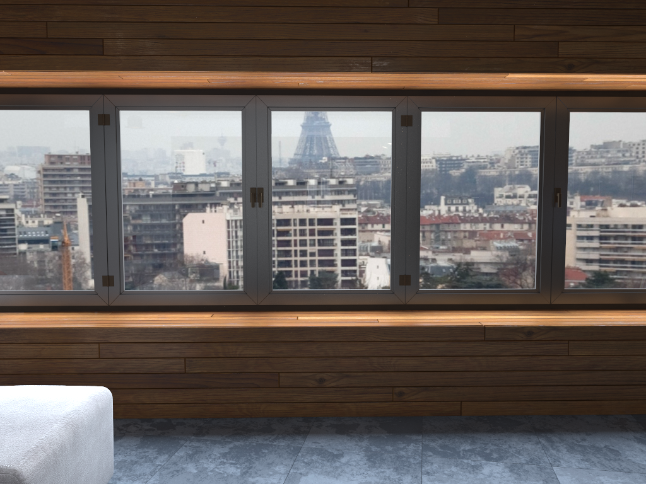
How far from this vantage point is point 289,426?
10.2 ft

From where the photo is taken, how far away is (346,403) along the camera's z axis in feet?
10.6

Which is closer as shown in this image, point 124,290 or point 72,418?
point 72,418

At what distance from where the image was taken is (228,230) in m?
3.61

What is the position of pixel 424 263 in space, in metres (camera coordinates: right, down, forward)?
(0.67, 0.15, 3.66)

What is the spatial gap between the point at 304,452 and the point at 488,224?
1.86m

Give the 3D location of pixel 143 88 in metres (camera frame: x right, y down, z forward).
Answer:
(-1.13, -0.96, 3.52)

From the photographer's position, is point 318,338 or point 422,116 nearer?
point 318,338

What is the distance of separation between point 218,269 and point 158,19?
1524 mm

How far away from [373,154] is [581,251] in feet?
4.97

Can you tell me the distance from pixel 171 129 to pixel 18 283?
4.62 ft

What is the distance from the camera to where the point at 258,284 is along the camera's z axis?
362 centimetres

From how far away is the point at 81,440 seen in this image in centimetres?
210

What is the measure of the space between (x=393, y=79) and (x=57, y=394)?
2.39 meters

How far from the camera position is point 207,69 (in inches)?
121

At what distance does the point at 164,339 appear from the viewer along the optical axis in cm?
318

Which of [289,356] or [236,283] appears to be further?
[236,283]

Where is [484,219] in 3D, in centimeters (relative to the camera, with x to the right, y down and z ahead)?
(105, -14, 365)

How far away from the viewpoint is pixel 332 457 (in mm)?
2718

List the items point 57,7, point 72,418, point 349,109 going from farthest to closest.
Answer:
point 349,109, point 57,7, point 72,418

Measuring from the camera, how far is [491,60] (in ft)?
10.2

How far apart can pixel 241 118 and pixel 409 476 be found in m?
2.30

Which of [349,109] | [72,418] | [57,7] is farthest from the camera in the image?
[349,109]
